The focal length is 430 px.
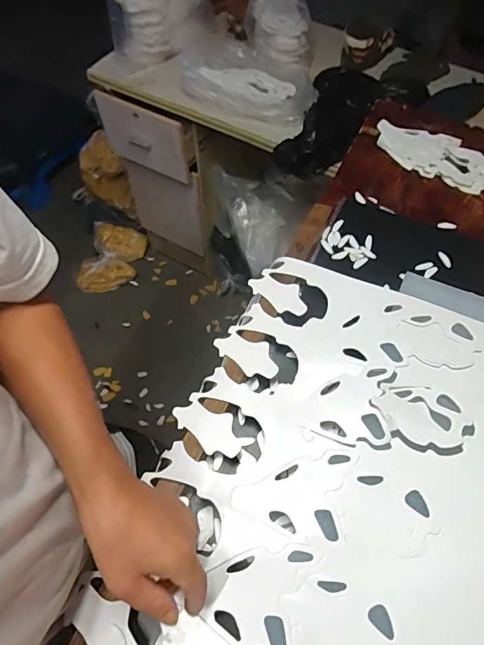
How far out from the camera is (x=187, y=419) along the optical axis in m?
0.530

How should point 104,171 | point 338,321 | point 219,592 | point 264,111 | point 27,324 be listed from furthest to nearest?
point 104,171
point 264,111
point 338,321
point 219,592
point 27,324

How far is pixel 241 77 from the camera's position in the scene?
3.754 feet

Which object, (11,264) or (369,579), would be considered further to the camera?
(369,579)

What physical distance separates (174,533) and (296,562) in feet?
0.529

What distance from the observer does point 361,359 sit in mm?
570

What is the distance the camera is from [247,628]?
1.309 feet

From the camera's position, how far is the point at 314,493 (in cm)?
47.2

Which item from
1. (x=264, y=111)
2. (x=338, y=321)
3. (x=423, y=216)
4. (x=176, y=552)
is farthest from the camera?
(x=264, y=111)

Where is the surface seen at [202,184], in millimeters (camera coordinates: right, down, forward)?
(-126, -436, 1423)

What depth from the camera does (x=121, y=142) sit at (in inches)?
52.62

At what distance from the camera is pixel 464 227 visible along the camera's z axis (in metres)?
0.747

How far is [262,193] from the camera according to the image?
1.426 meters

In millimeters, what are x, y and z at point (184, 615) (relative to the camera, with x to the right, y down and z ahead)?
(-59, 299, 412)

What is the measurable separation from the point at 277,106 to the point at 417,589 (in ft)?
3.391

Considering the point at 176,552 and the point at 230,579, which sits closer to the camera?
the point at 176,552

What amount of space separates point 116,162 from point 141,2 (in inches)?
25.51

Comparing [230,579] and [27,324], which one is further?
[230,579]

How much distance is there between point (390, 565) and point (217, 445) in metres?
0.230

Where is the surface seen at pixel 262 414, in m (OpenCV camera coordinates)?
(0.026, 0.118, 0.535)

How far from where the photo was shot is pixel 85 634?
1.330 ft

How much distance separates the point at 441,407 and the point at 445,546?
16.0cm

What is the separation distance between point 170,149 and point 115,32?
32.3 cm
